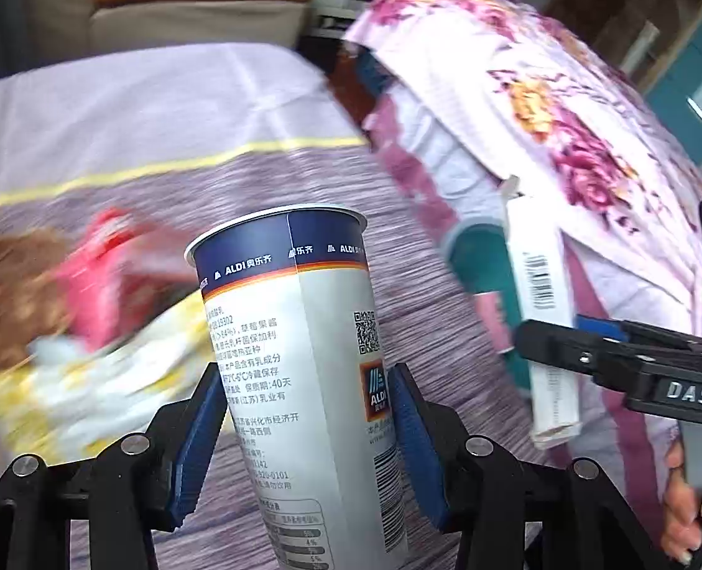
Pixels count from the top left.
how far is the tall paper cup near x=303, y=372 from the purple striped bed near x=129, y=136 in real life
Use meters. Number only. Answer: 0.282
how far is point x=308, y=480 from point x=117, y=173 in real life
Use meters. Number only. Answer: 0.263
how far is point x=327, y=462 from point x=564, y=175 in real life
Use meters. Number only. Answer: 0.520
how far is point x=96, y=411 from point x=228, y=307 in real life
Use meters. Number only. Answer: 0.097
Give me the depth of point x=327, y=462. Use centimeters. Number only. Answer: 8.6
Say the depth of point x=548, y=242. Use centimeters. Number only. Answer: 15.5
